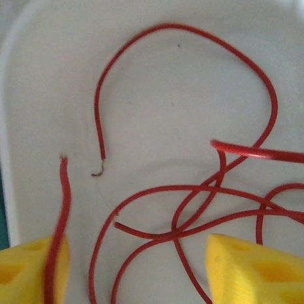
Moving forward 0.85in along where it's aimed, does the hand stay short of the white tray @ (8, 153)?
Yes
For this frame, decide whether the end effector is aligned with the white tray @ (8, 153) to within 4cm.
No
